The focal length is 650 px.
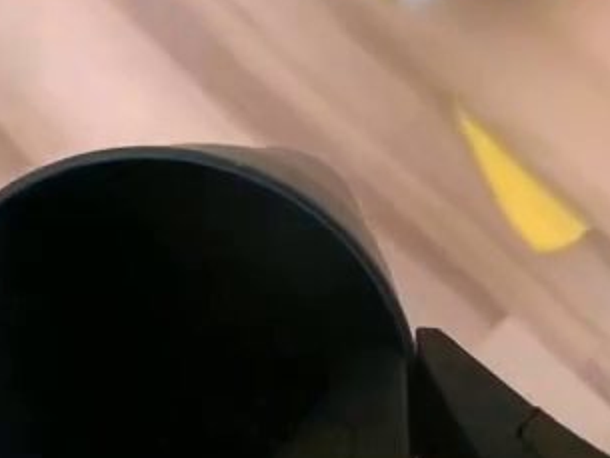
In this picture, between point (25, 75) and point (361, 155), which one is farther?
point (25, 75)

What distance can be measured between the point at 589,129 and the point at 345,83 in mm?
145

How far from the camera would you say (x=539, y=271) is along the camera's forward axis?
369mm

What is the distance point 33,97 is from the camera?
430 mm

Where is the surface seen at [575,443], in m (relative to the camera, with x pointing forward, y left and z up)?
(0.066, -0.029, -0.023)

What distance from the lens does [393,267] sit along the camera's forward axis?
384 mm

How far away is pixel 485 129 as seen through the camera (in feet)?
1.216

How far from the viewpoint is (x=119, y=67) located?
42.1cm

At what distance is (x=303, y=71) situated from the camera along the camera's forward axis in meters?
0.400

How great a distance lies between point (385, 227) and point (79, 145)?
0.654 feet

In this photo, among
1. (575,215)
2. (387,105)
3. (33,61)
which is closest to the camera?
(575,215)

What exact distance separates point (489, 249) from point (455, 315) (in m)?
0.044

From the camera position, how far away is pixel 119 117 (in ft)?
1.377

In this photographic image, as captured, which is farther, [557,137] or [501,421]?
[557,137]

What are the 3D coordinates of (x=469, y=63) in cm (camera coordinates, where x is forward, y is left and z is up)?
(37.9, -9.7, 9.8)

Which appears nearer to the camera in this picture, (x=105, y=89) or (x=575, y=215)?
(x=575, y=215)

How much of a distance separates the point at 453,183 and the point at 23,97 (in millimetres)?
277

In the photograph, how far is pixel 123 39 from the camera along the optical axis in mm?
422

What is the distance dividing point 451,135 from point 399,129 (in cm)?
3.1

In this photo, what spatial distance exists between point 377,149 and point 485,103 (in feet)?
0.225

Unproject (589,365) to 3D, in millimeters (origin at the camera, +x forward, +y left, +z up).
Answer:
(361, -165, -79)

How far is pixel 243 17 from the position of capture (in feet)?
1.342

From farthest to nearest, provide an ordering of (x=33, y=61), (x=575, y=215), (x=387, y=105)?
(x=33, y=61) > (x=387, y=105) > (x=575, y=215)
